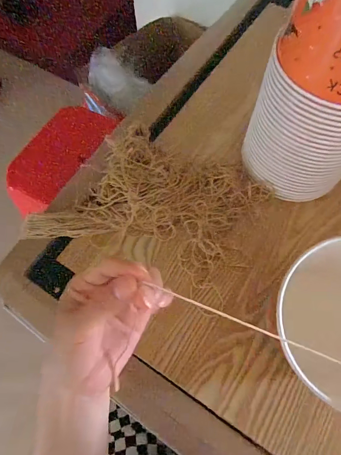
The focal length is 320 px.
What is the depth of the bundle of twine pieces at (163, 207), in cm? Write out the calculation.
Edges: (26, 234), (271, 194)
Real span ~ 37.1 cm
Apparent span = sqrt((271 - 26)**2 + (234 - 194)**2) = 248 px
Depth = focal length * real span / apparent span = 320 * 37.1 / 248 = 47.9 cm
